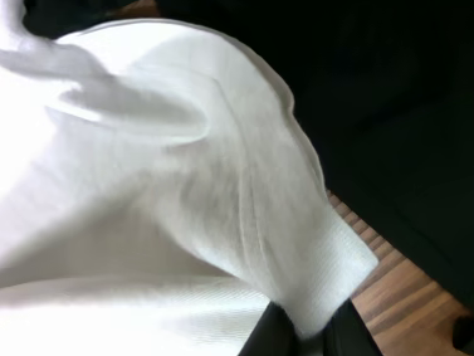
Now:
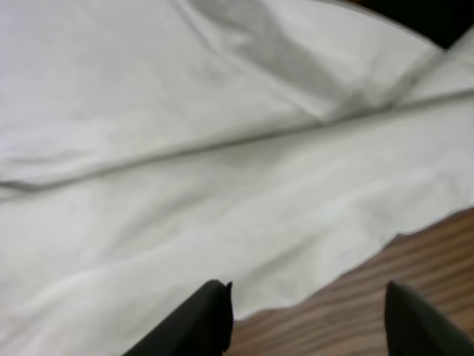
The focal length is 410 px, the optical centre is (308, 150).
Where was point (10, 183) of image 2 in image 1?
out of view
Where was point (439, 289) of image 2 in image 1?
hidden
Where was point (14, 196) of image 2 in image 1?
out of view
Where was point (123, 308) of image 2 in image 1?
out of view
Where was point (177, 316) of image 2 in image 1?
on the gripper
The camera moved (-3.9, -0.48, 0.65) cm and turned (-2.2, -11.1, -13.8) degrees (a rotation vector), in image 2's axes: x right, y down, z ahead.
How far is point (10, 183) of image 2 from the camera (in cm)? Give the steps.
In image 1: out of view, so can't triangulate
Estimated depth ≈ 33.4 cm
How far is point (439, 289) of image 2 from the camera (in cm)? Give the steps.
In image 1: hidden, so can't triangulate
Estimated depth ≈ 24.6 cm
